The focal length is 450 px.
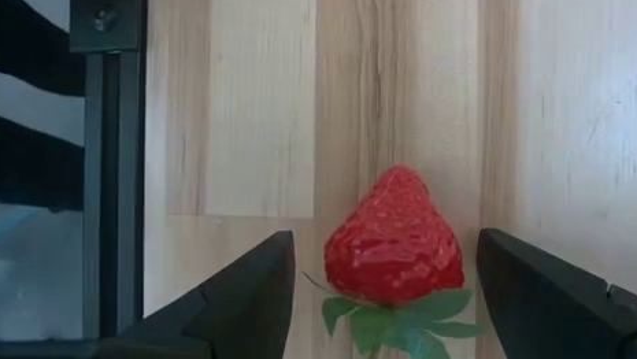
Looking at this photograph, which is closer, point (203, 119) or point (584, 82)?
point (584, 82)

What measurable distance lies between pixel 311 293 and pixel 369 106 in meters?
0.054

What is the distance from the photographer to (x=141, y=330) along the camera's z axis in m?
0.063

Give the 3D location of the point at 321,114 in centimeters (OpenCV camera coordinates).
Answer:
(0.1, -1.8, 12.3)

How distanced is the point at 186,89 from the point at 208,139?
0.017 meters

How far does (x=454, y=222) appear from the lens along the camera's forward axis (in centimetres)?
11.3

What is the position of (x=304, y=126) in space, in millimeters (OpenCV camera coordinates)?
(-4, -15, 124)

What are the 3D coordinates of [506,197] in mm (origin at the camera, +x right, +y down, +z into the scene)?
(47, 5, 109)

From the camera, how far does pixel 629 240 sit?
10.1 centimetres

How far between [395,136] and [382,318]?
4.6 cm

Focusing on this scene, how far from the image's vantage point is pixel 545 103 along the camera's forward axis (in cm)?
10.7

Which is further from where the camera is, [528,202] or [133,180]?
[133,180]

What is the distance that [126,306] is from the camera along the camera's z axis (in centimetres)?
13.9

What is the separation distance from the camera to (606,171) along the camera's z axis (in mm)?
103

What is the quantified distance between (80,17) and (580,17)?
0.470ft

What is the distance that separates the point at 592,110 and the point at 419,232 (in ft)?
0.178

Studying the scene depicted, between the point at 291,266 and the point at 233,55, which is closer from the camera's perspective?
the point at 291,266

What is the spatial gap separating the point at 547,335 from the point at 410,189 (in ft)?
0.136

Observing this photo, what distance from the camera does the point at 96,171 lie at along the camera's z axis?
14.1cm

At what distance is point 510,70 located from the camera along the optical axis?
109mm

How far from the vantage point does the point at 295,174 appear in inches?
4.93
